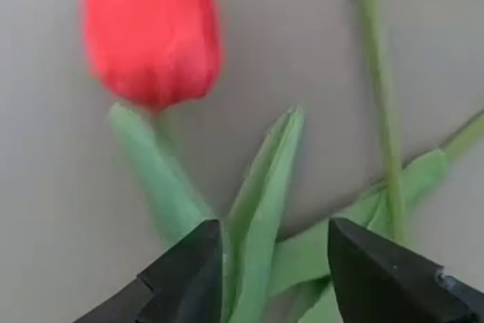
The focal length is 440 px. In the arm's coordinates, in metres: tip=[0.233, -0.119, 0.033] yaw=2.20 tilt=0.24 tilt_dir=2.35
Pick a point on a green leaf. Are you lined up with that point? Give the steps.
Green leaf: at (252, 223)
Going straight down, the gripper lands at: (244, 204)
Gap right in the picture ≈ 0.002 m
Gap up in the picture ≈ -0.004 m
Picture right, in the arm's axes = (cos(yaw), sin(yaw)) = (cos(2.20), sin(2.20)) = (-0.589, 0.808)
Picture up, in the arm's axes = (-sin(yaw), cos(yaw)) = (-0.808, -0.589)
Move = gap right × picture right + gap up × picture up = 0.002 × (-0.589, 0.808) + (-0.004) × (-0.808, -0.589) = (0.002, 0.004) m
Target = tip + move = (0.233, -0.119) + (0.002, 0.004) = (0.235, -0.115) m
Distance to move = √(0.002² + 0.004²) = 0.004 m
Lined up (within 0.02 m)? 0.004 < 0.02, so yes
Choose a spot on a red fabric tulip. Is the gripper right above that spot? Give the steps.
Red fabric tulip: at (151, 30)
Going straight down, the gripper lands at: (244, 204)
Gap right in the picture ≈ -0.026 m
Gap up in the picture ≈ 0.051 m
Picture right, in the arm's axes = (cos(yaw), sin(yaw)) = (cos(2.20), sin(2.20)) = (-0.589, 0.808)
Picture up, in the arm's axes = (-sin(yaw), cos(yaw)) = (-0.808, -0.589)
Move = gap right × picture right + gap up × picture up = -0.026 × (-0.589, 0.808) + 0.051 × (-0.808, -0.589) = (-0.026, -0.051) m
Target = tip + move = (0.233, -0.119) + (-0.026, -0.051) = (0.207, -0.170) m
Distance to move = √((-0.026)² + (-0.051)²) = 0.057 m
Lined up (within 0.02 m)? 0.057 ≥ 0.02, so no
